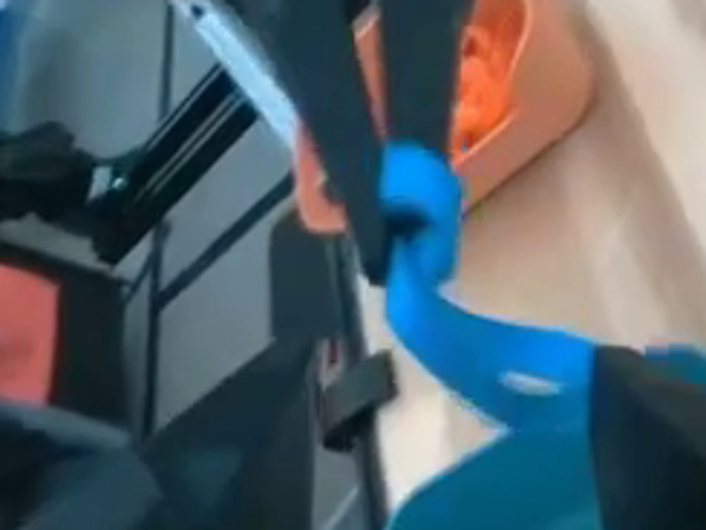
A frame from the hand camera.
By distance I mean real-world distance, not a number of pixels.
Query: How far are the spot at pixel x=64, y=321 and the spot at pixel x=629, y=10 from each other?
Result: Around 233.5 centimeters
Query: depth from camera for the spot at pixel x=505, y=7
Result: Around 44.4 centimeters
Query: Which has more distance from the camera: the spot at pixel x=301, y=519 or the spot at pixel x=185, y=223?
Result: The spot at pixel x=185, y=223
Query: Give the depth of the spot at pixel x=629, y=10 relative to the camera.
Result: Around 42.1 centimeters
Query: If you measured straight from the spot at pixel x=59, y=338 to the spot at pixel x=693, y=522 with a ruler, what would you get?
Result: Around 257.3 centimeters
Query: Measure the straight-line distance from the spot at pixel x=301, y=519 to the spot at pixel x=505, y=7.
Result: Around 38.8 centimeters
